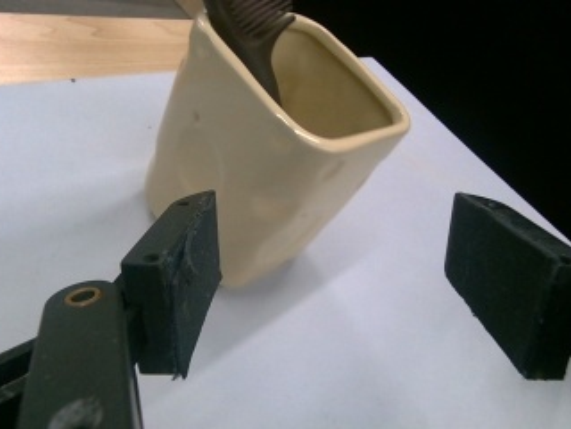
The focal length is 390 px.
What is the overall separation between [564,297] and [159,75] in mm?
297

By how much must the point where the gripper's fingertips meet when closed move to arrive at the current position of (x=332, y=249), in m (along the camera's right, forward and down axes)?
(0.020, 0.155, 0.022)

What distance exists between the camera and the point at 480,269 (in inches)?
3.60

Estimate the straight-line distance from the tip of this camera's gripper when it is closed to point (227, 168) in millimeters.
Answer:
57

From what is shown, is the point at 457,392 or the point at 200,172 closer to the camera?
the point at 200,172

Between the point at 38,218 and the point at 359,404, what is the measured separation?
0.608 feet

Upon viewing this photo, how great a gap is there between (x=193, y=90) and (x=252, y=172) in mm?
42

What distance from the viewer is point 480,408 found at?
236mm

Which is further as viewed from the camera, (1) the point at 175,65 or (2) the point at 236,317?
(1) the point at 175,65

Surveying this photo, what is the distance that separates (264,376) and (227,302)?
0.041 m

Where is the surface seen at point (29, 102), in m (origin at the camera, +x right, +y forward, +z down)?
(-0.149, 0.227, -0.065)

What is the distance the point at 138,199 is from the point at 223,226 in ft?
0.257

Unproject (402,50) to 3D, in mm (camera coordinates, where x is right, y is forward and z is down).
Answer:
(351, 1152, -491)

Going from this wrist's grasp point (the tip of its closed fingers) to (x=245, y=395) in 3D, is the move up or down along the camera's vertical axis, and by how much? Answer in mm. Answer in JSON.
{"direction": "down", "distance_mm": 82}

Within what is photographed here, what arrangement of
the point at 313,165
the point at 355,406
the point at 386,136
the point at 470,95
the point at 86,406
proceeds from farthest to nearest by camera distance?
1. the point at 470,95
2. the point at 355,406
3. the point at 386,136
4. the point at 313,165
5. the point at 86,406

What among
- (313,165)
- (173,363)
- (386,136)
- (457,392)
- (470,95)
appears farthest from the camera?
(470,95)

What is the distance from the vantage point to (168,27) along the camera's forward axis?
38.6cm

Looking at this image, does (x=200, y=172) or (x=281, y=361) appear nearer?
(x=200, y=172)

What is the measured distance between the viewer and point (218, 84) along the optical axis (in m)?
0.143

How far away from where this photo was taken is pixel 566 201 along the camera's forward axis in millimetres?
1002

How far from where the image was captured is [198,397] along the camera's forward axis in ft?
0.556

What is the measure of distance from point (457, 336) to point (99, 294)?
258 mm

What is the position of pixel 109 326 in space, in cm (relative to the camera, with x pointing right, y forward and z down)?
(-2.8, 6.2, 1.8)

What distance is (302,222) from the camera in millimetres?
170

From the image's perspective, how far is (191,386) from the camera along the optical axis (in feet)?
0.561

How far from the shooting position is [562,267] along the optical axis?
0.069m

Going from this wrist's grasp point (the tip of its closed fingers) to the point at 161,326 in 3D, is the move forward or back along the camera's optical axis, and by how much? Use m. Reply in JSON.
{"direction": "back", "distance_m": 0.038}
